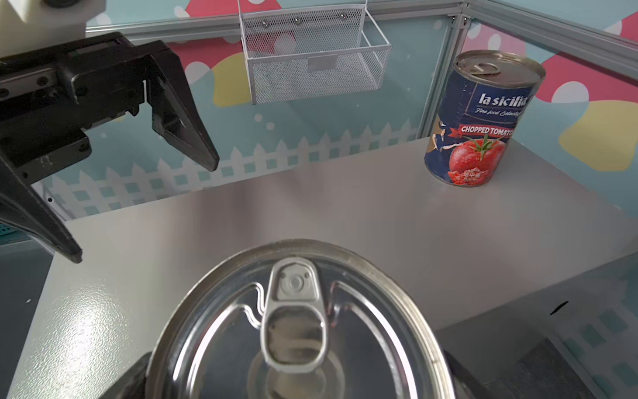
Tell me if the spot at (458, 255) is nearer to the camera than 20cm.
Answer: Nope
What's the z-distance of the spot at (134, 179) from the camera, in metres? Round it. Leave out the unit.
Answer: 0.70
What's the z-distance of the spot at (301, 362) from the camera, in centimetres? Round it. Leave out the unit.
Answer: 8
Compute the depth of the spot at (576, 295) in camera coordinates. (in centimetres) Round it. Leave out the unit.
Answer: 30
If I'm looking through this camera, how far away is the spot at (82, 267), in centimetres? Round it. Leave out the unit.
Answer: 24
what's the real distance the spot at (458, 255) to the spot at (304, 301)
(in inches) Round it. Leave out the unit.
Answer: 9
